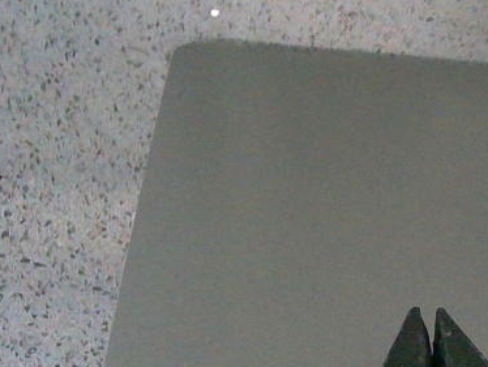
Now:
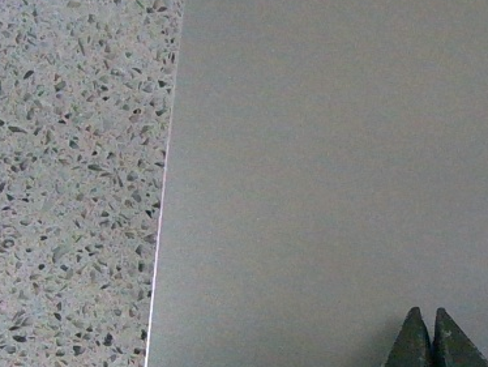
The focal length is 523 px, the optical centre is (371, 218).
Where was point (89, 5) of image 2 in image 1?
[92, 169]
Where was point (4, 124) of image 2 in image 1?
[31, 262]
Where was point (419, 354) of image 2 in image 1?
on the gripper
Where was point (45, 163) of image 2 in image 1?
[61, 289]
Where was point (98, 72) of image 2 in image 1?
[99, 219]
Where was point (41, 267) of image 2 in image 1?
[59, 366]
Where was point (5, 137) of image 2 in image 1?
[32, 271]
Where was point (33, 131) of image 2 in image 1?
[52, 265]
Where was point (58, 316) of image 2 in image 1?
out of view
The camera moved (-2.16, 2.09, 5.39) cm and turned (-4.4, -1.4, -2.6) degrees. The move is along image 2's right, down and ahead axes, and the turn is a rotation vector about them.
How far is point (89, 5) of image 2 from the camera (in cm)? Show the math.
In image 1: (92, 169)
Lens distortion: small
With the camera's turn undone = (92, 169) rotated by (4.4, 1.4, 2.6) degrees = (109, 117)
Parallax in y = 117 - 5 = 112 px
Pixels from centre = 117 - 218 = -101 px
Depth = (focal length × move down - pixels from centre × move ahead) / parallax = (523 × 2.09 - (-101) × 5.39) / 112 = (1093.07 - (-544.39)) / 112 = 1637.46 / 112 = 14.6 cm
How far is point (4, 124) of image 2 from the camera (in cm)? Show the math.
In image 1: (31, 262)
Lens distortion: small
With the camera's turn undone = (31, 262) rotated by (4.4, 1.4, 2.6) degrees = (49, 206)
Parallax in y = 206 - 124 = 82 px
Pixels from centre = 206 - 218 = -12 px
Depth = (focal length × move down - pixels from centre × move ahead) / parallax = (523 × 2.09 - (-12) × 5.39) / 82 = (1093.07 - (-64.68)) / 82 = 1157.75 / 82 = 14.1 cm
